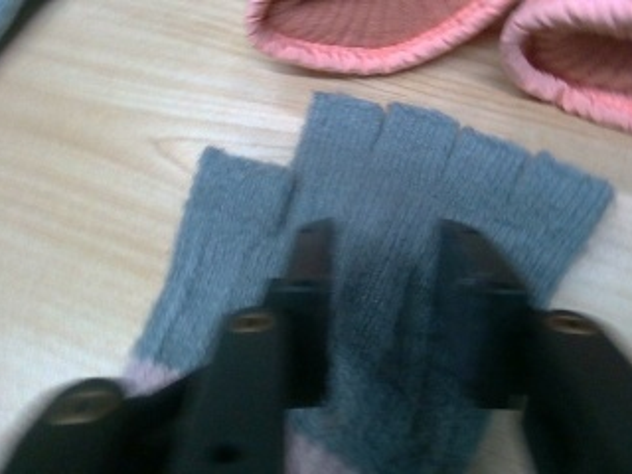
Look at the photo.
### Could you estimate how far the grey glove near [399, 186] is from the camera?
11.0 centimeters.

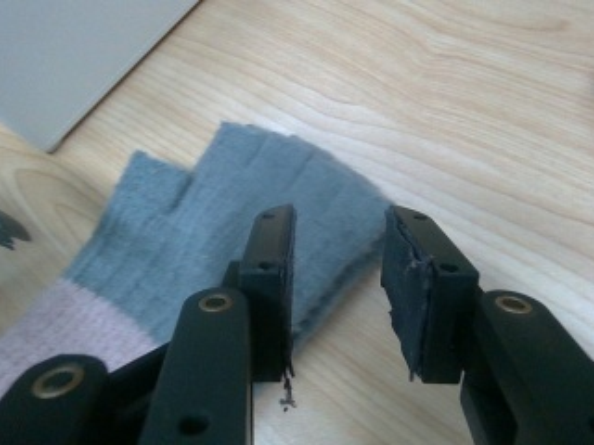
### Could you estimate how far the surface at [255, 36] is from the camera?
23.6 centimeters.

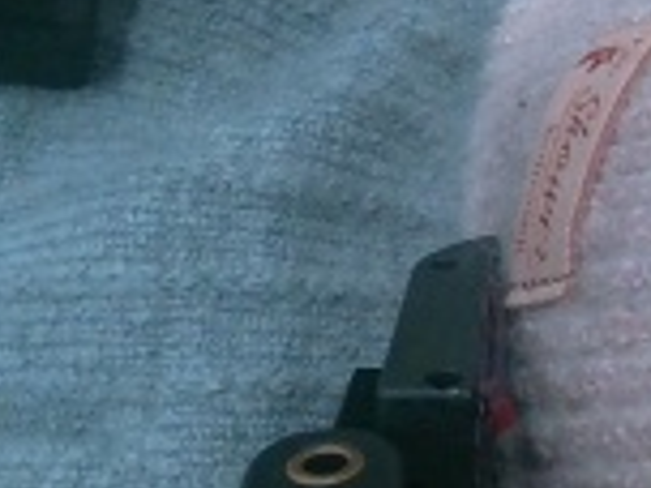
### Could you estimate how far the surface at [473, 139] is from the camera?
12.4 centimeters.

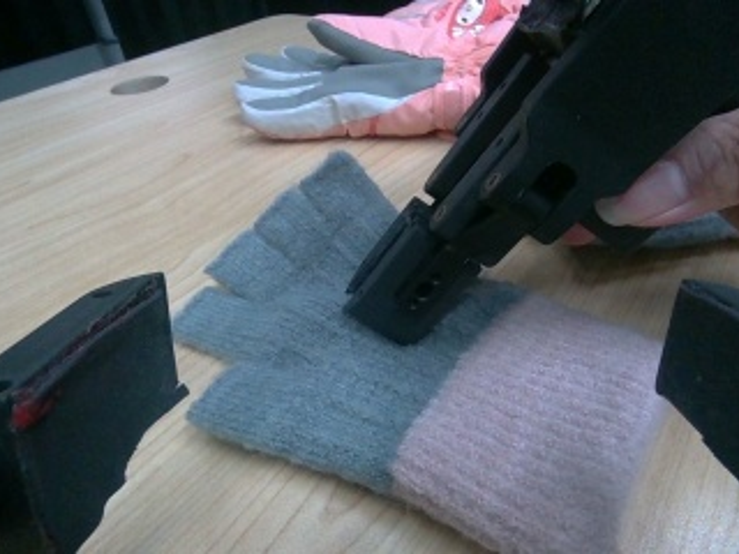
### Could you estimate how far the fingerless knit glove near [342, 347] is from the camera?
15.7 centimeters.

